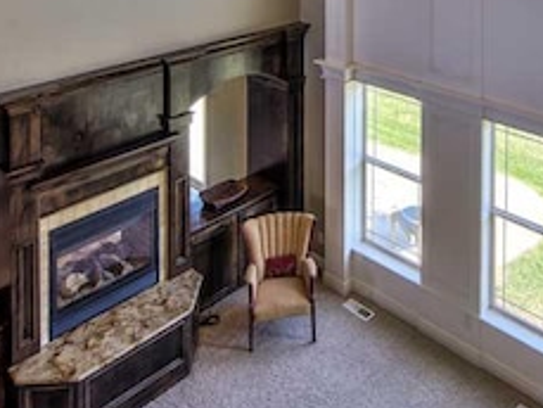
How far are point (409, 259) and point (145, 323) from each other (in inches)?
96.0

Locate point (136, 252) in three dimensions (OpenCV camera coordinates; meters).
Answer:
(-1.06, 0.40, 7.46)

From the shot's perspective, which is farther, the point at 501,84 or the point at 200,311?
the point at 200,311

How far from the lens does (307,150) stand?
8960 millimetres

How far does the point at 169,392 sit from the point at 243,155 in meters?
2.98

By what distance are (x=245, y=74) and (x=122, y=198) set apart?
181cm

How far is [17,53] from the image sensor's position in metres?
6.38

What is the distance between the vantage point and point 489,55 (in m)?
6.68

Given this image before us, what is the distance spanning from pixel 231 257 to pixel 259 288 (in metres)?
0.76

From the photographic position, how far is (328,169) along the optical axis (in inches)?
339

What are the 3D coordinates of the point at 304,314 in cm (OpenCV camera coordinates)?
(29, 95, 770)

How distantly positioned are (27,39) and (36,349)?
213 centimetres

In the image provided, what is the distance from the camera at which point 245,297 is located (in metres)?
8.58

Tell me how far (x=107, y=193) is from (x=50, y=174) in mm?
537

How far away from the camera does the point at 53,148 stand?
6578 millimetres

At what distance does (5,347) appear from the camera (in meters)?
6.48

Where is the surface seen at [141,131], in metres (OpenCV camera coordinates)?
(-0.98, -0.55, 7.28)

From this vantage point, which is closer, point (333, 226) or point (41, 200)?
point (41, 200)

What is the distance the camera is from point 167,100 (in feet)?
24.3

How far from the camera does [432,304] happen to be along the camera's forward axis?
7611mm

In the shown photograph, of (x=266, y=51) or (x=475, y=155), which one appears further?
(x=266, y=51)
